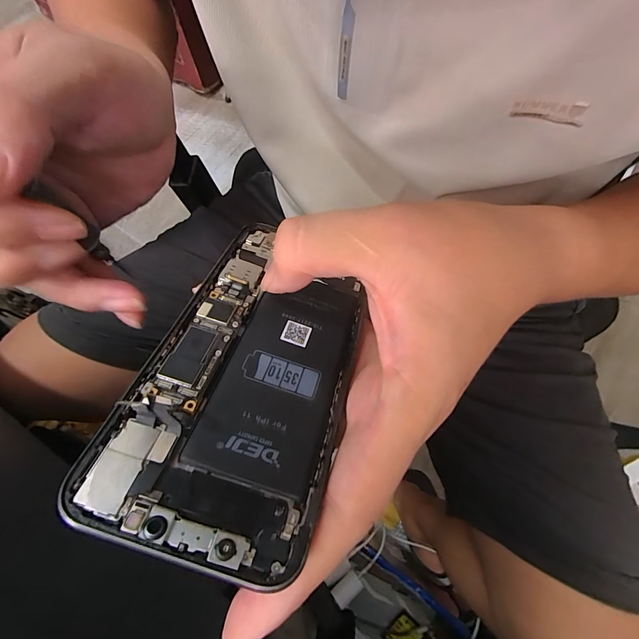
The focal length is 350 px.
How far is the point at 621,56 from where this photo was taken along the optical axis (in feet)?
0.468

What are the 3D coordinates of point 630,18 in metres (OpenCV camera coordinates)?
(0.118, -0.114, 0.133)

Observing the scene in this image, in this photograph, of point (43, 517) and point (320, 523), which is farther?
point (43, 517)

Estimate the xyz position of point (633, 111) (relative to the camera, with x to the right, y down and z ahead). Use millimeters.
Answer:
(142, -94, 160)

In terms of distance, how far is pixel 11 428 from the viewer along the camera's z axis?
349mm

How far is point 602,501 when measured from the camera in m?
0.294

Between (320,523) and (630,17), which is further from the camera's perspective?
(630,17)

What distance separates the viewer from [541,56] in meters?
0.150

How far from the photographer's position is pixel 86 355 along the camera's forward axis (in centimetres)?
35.9

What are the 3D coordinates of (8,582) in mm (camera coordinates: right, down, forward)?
(-310, 261, 350)

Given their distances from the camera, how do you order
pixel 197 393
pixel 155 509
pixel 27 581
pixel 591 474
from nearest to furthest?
pixel 155 509, pixel 197 393, pixel 591 474, pixel 27 581

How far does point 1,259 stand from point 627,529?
445 millimetres

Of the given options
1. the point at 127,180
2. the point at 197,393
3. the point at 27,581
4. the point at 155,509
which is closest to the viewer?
the point at 155,509

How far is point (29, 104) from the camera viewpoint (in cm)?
11.8

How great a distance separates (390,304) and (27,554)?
1.575 ft

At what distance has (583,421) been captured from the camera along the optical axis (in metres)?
0.324

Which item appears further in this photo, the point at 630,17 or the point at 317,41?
the point at 317,41

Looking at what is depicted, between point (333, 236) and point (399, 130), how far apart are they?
0.126m

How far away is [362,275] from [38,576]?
505 mm

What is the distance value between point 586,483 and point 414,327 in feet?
0.995

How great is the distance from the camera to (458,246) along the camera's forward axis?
0.398 feet

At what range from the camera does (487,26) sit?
0.154m

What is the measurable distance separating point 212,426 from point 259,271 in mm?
79
